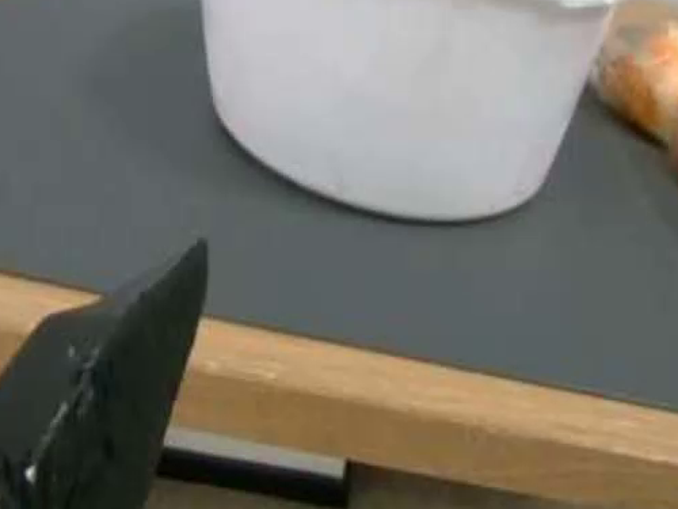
<question>The spot at pixel (639, 411) — depth in millimeters? Roughly is fine. Number only.</question>
<answer>243</answer>
<question>Checking: how far is the spot at pixel (322, 41) from the spot at pixel (64, 14) in millimeters? Roughly is fine. Number only.</question>
<answer>226</answer>
<question>What is the distance between the camera and the spot at pixel (322, 41) in millimeters? Roughly is fine. Number only.</question>
<answer>273</answer>
<question>please estimate depth for the spot at pixel (362, 164)
In millimeters, please. Roughly is fine. Number only.</question>
<answer>295</answer>
<question>What's the distance to the spot at pixel (0, 158) from the camera position in millimeters? Roughly is fine. Number only.</question>
<answer>302</answer>
<question>the camera and the spot at pixel (389, 289) less than 510mm apart? Answer yes or no.</question>
<answer>Yes</answer>
<question>Which of these two is further from the camera: the spot at pixel (64, 14), the spot at pixel (217, 103)?</question>
<answer>spot at pixel (64, 14)</answer>
<question>what is distance between the spot at pixel (389, 289) and the spot at pixel (217, 103)
In millimeters, please. Roughly is fine. Number only.</question>
<answer>119</answer>
